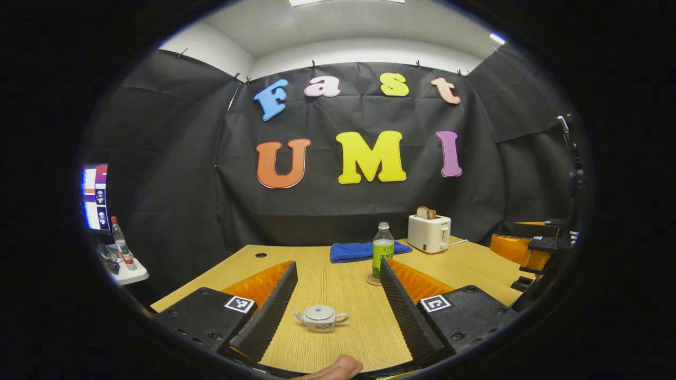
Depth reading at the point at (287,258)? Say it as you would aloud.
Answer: Sixty-two centimetres
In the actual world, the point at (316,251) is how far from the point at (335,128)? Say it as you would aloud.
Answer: Sixty-eight centimetres
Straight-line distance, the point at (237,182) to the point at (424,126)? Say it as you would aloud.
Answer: One hundred seven centimetres
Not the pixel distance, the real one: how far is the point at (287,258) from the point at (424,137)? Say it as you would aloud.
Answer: Ninety-three centimetres
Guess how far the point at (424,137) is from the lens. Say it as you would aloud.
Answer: Seventy-five centimetres
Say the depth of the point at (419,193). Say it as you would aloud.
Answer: Seventy-five centimetres
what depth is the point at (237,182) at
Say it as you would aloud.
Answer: Eighty-one centimetres
